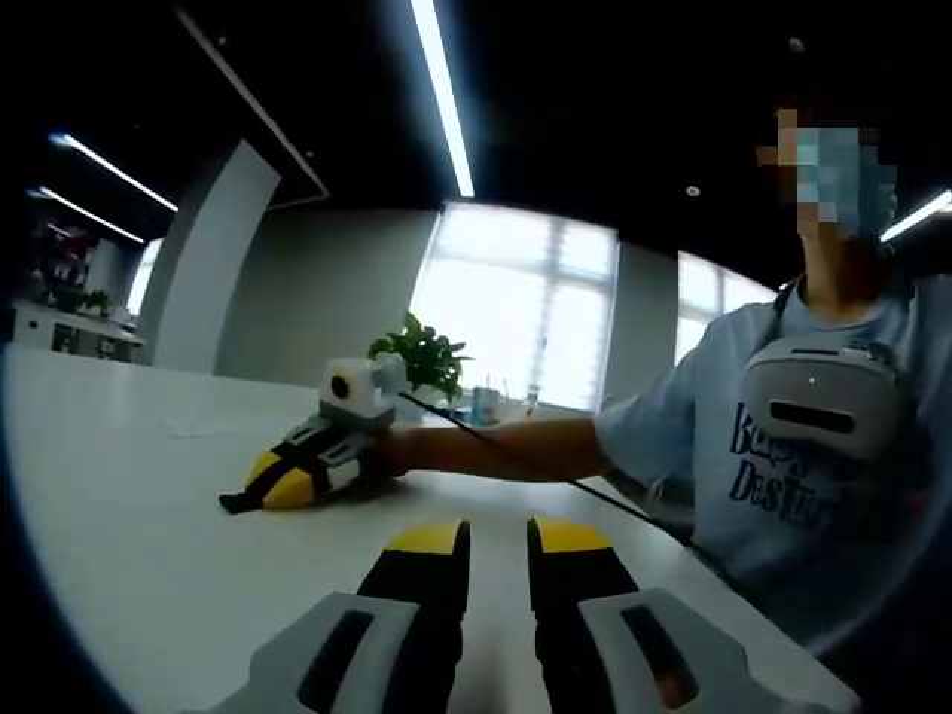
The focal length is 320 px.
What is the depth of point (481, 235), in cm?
264.4
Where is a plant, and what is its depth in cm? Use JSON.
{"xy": [432, 357], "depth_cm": 106.7}
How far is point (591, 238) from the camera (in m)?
2.579
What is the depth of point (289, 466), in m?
0.223
